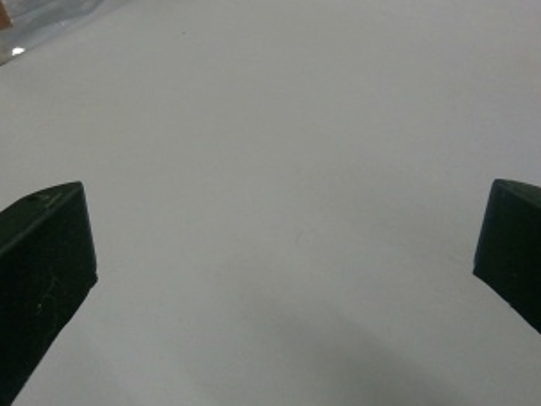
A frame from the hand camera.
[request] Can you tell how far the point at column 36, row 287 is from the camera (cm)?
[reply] I'd say 6.7 centimetres.
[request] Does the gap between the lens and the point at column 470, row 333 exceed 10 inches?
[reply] No.
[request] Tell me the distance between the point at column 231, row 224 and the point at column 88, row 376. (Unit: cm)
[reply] ~8.6 centimetres
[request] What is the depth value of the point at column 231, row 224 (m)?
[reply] Approximately 0.186 metres.
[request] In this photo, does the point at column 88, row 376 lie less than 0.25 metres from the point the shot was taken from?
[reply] Yes.
